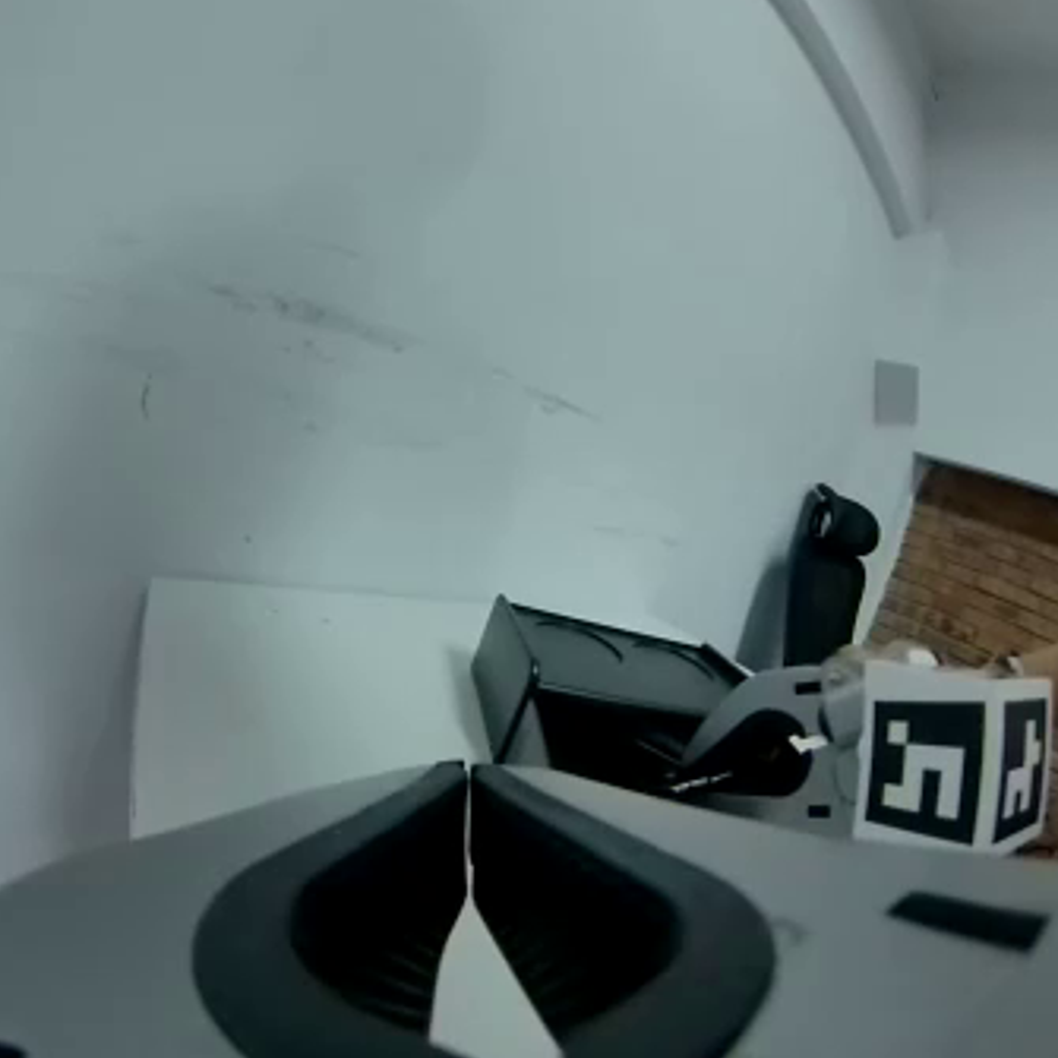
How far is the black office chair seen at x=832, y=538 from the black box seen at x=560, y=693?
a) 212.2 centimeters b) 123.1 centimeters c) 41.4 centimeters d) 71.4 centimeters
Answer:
b)
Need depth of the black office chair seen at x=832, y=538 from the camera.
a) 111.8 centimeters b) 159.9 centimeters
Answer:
a)
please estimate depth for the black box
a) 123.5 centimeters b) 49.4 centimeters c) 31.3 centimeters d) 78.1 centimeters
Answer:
c)
